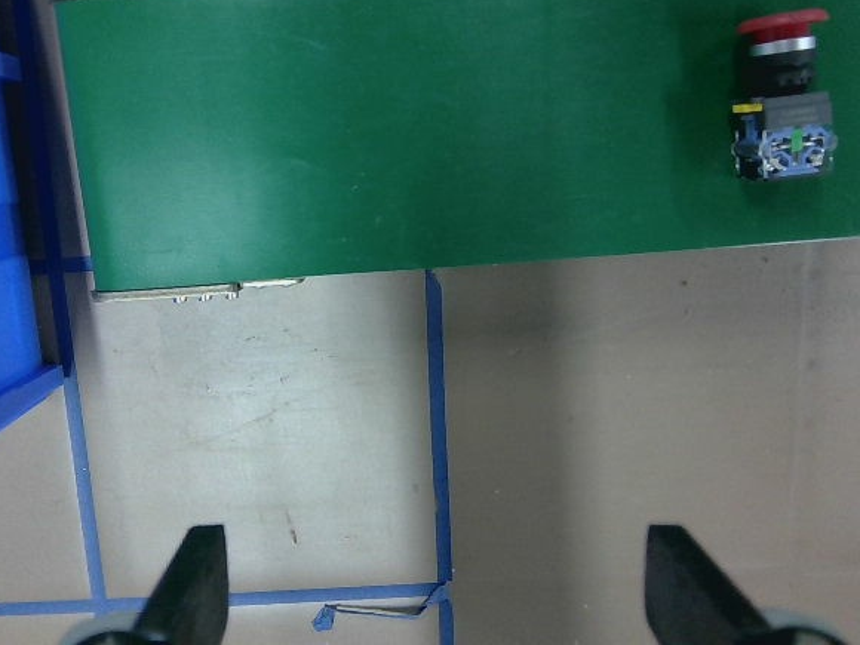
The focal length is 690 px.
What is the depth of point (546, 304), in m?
0.44
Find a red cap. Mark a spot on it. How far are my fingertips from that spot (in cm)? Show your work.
Where the fingertips would meet: at (442, 538), depth ≈ 16.0 cm
Red cap: at (782, 25), depth ≈ 33.6 cm
Ahead = object depth − fingertip depth = 33.6 − 16.0 = 17.6 cm
Right of the fingertips ≈ 18.0 cm
Down from the fingertips ≈ -18.8 cm
Straight-line distance = √(ahead² + right² + down²) = √(17.6² + 18.0² + (-18.8)²) = 31.4 cm
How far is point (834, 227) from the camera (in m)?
0.36
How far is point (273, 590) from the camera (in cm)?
47.4
